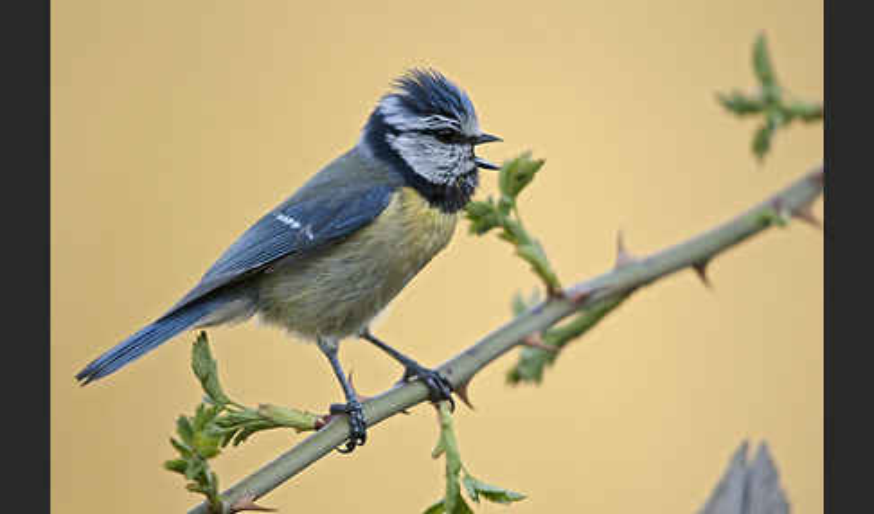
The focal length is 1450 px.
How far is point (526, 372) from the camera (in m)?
0.257
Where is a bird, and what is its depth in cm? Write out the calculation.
Pixel: (342, 241)
Endpoints: (80, 381), (475, 119)
Size in pixels = sqrt((475 - 80)^2 + (381 - 119)^2) = 474 px
Real size ≈ 10.6 cm
Distance from the camera = focal length * real size / size in pixels = 1450 * 10.6 / 474 = 32.4 cm
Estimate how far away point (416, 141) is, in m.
0.322
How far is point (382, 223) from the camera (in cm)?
32.3
